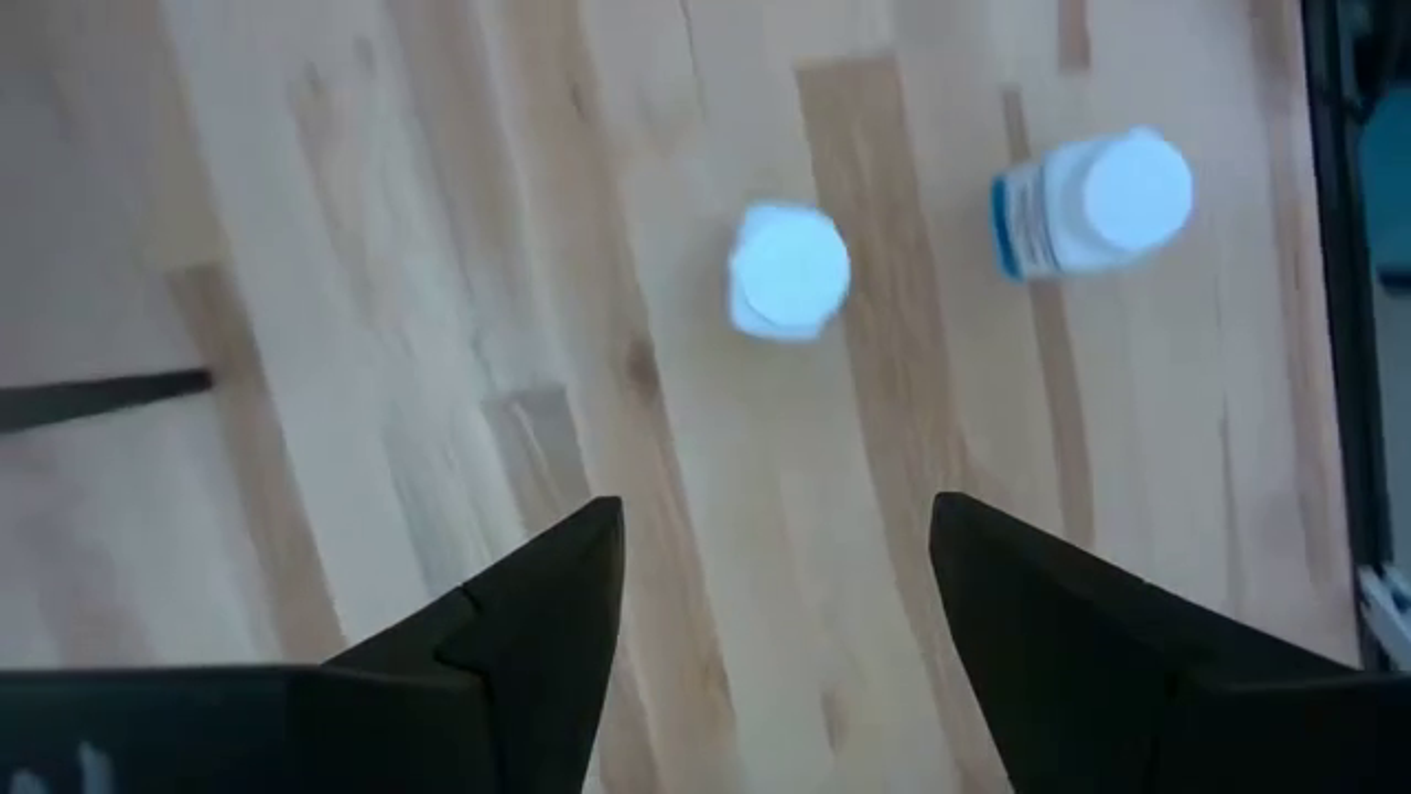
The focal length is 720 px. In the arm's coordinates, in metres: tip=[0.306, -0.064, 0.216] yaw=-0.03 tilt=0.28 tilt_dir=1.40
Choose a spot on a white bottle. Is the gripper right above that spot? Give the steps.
White bottle: at (1090, 206)
Where the gripper would land: (717, 408)
Gap right in the picture ≈ 0.129 m
Gap up in the picture ≈ 0.078 m
Picture right, in the arm's axes = (cos(yaw), sin(yaw)) = (cos(-0.03), sin(-0.03)) = (1.000, -0.030)
Picture up, in the arm's axes = (-sin(yaw), cos(yaw)) = (0.030, 1.000)
Move = gap right × picture right + gap up × picture up = 0.129 × (1.000, -0.030) + 0.078 × (0.030, 1.000) = (0.131, 0.074) m
Target = tip + move = (0.306, -0.064) + (0.131, 0.074) = (0.437, 0.010) m
Length of the move = √(0.131² + 0.074²) = 0.150 m
Lined up (within 0.02 m)? 0.150 ≥ 0.02, so no
